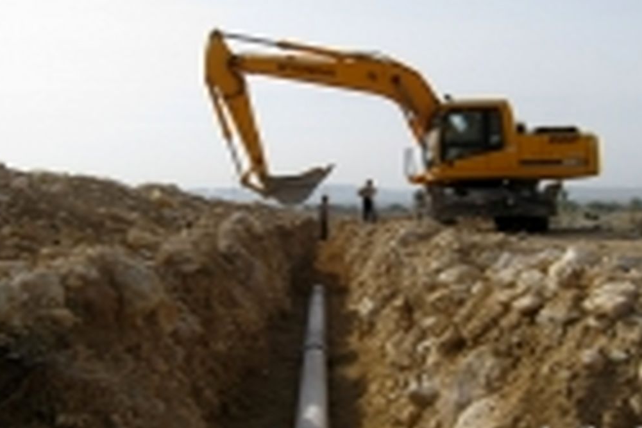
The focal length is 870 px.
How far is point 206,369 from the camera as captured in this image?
8793 mm

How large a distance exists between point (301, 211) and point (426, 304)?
29481 millimetres

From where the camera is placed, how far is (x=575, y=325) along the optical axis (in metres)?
6.15

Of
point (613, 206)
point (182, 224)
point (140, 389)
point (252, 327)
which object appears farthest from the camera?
point (613, 206)

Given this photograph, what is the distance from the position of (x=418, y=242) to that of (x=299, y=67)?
5789 millimetres

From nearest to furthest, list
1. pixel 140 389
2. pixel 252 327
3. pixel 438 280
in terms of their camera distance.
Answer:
pixel 140 389 → pixel 438 280 → pixel 252 327

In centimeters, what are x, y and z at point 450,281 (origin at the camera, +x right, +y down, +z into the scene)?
(134, 69, 890)

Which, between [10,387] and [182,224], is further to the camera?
[182,224]

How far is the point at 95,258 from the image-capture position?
7.47m

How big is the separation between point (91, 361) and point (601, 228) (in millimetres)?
13724

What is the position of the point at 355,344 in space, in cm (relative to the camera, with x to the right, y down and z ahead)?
(47, 178, 1176)

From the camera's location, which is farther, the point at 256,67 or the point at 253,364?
the point at 256,67

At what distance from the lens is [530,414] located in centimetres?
568

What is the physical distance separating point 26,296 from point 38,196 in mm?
7433

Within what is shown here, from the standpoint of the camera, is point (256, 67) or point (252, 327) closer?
point (252, 327)

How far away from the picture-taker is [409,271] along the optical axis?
11347 mm

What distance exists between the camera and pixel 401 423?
309 inches

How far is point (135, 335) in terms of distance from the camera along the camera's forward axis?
7.30 meters

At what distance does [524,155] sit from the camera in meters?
16.1

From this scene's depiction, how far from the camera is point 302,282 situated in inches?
724

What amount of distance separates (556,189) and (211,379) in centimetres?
963

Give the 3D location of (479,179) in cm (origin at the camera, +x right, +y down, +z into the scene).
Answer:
(300, -66, 1634)

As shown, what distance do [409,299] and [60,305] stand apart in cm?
484
